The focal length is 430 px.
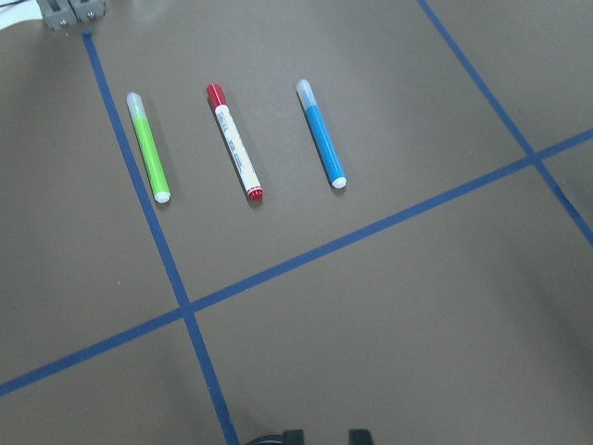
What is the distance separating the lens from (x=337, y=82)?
19.20 inches

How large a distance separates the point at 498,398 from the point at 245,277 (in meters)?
0.25

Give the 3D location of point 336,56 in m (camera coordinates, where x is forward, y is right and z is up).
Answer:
(0.502, 0.047, 0.196)

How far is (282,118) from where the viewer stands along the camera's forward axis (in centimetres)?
46.6

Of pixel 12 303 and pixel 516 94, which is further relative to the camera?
pixel 516 94

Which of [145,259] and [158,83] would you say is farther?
[158,83]

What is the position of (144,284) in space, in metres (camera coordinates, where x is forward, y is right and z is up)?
(0.395, -0.140, -0.055)

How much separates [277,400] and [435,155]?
0.29m

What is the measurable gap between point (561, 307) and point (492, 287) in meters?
0.07

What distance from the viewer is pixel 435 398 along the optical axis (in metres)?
0.37

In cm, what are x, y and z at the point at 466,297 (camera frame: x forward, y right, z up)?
(40.5, 16.0, -6.9)

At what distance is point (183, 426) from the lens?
1.166 feet

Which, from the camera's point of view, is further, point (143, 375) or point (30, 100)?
point (30, 100)

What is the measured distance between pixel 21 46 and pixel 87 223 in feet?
0.79

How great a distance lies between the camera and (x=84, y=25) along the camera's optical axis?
50.0 cm

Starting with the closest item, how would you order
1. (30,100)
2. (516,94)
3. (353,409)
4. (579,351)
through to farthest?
1. (353,409)
2. (579,351)
3. (30,100)
4. (516,94)

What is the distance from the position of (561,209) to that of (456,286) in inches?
5.67

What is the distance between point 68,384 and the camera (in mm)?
364

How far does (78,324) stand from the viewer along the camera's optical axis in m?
0.38

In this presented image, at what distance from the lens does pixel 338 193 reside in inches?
17.20

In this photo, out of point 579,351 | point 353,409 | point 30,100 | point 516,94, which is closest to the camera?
point 353,409

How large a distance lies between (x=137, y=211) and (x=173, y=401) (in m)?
0.18

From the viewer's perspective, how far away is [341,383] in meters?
0.37
